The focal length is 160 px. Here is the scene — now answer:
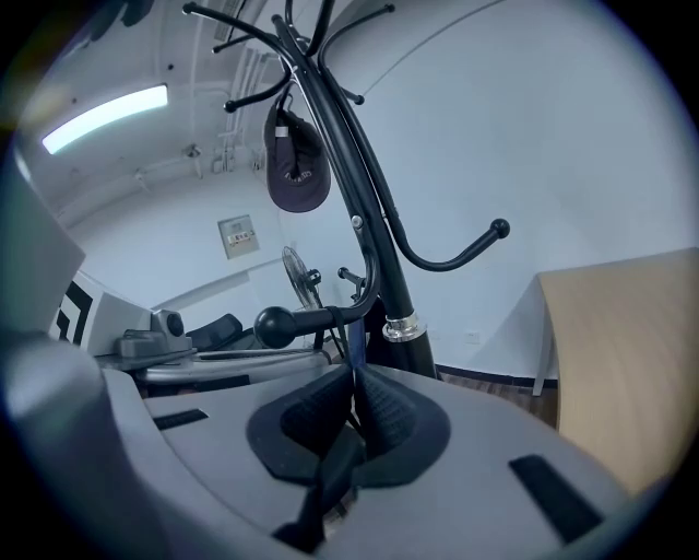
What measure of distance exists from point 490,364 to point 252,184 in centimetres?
353.1

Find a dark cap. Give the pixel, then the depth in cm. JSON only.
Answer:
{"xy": [297, 163], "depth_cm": 36.3}

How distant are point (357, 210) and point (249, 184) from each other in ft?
9.601

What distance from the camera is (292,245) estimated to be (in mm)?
2451

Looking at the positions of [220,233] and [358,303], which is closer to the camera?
[358,303]

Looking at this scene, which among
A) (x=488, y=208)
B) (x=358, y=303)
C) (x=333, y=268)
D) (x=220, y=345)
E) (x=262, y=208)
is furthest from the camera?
(x=262, y=208)

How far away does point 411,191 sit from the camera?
2.974 ft

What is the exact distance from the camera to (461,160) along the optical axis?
2.099ft

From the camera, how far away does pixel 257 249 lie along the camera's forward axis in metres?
2.208

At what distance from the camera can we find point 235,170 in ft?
6.536

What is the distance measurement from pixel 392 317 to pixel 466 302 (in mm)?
980

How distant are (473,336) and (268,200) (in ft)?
9.922

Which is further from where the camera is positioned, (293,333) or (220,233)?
(220,233)

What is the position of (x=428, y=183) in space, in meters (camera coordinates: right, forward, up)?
(0.434, 0.813, 0.556)

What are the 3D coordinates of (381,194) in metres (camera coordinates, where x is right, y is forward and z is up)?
(0.031, 0.161, 0.091)

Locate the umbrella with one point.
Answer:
(329,481)

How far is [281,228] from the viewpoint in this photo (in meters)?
2.431

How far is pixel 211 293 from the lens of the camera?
1837mm

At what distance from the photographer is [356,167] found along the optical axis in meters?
0.154
